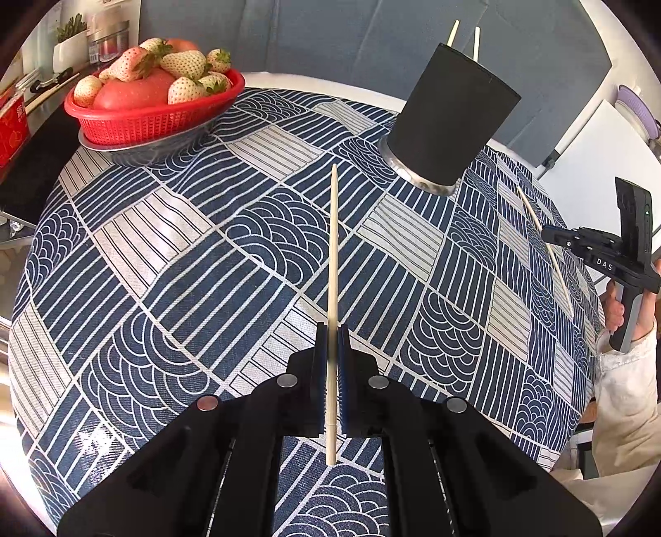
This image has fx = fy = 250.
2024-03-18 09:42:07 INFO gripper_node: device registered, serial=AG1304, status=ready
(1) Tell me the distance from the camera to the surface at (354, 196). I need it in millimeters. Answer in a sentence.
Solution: The surface at (354, 196) sits about 223 millimeters away.
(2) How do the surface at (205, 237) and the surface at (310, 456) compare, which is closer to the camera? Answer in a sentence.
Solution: The surface at (310, 456) is closer.
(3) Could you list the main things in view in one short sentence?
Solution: A red basket of pale strawberries and other red fruit, a dark cup with sticks in it, loose chopsticks, a patterned tablecloth, a black gripper and a hand holding a black device are in view.
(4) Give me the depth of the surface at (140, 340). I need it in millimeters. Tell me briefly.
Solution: Somewhere near 114 millimeters.
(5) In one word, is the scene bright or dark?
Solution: Bright
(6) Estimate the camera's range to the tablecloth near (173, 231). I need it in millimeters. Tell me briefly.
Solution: About 154 millimeters.
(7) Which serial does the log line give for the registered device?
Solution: Serial AG1304
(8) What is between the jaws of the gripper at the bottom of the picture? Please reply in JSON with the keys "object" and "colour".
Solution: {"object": "chopstick", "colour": "light wood"}
